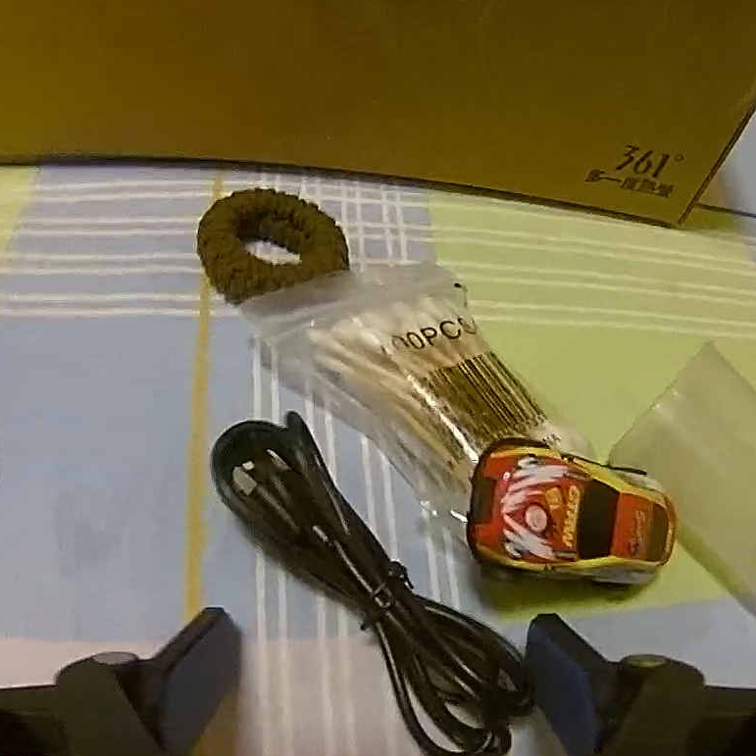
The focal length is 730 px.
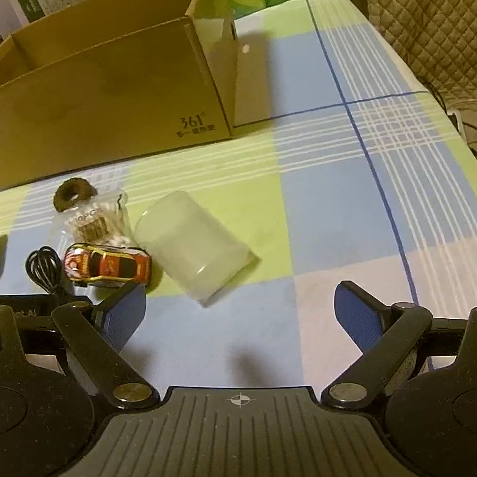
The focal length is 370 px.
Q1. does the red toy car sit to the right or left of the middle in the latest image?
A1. left

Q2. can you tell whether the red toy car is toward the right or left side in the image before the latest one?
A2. right

